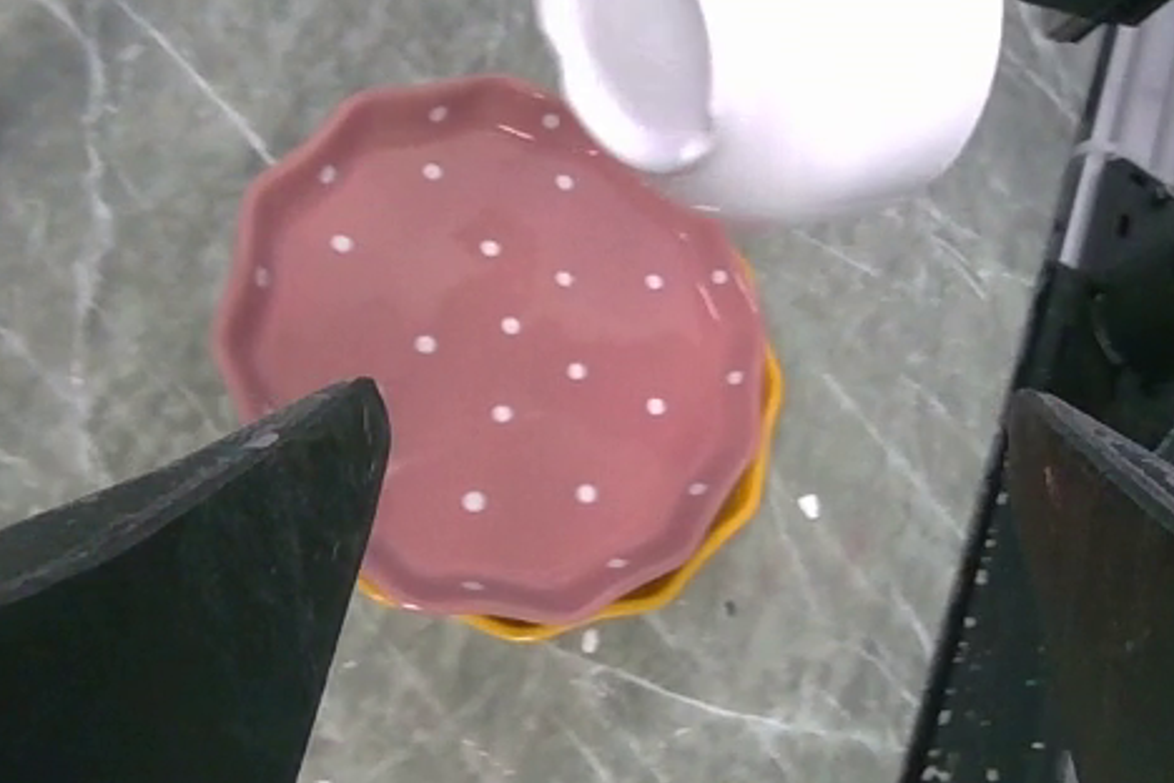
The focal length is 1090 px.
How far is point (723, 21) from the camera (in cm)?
19.7
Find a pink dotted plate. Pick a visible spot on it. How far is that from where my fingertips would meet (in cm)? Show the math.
Where the fingertips would meet: at (692, 413), depth ≈ 14.9 cm
Pink dotted plate: at (470, 267), depth ≈ 38.8 cm
Ahead = object depth - fingertip depth = 38.8 - 14.9 = 23.9 cm
Right of the fingertips ≈ -9.0 cm
Down from the fingertips ≈ -2.4 cm
Distance = √(ahead² + right² + down²) = √(23.9² + (-9.0)² + (-2.4)²) = 25.7 cm
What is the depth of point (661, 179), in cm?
23.2
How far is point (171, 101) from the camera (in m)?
0.402
